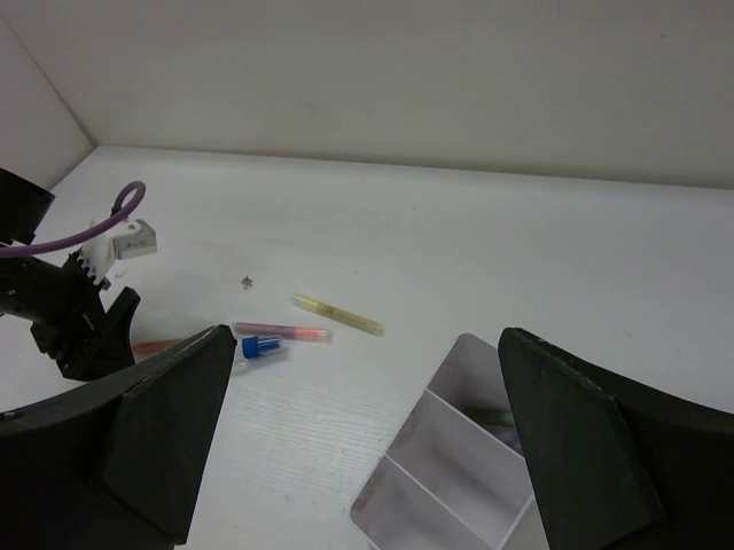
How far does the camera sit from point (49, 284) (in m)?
0.41

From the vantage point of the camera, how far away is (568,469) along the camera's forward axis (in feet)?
0.32

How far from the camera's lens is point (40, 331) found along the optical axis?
17.04 inches

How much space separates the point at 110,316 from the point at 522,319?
16.45 inches

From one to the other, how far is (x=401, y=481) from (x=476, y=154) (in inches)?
17.96

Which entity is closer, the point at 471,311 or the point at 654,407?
the point at 654,407

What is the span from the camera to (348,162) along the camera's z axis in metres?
0.71

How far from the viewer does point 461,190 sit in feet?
2.04

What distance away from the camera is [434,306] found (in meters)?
0.50

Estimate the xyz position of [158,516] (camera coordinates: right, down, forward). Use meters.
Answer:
(-0.045, 0.054, 0.099)

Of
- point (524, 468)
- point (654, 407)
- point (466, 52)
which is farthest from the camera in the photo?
point (466, 52)

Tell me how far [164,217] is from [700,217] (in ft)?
2.37

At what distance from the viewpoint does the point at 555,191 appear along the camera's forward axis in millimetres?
590

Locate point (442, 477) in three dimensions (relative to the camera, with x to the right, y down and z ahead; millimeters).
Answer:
(67, 173, 382)

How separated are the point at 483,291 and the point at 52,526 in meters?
0.47

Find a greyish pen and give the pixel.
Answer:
(493, 418)

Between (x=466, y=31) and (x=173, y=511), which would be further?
(x=466, y=31)

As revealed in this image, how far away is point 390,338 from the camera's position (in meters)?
0.49
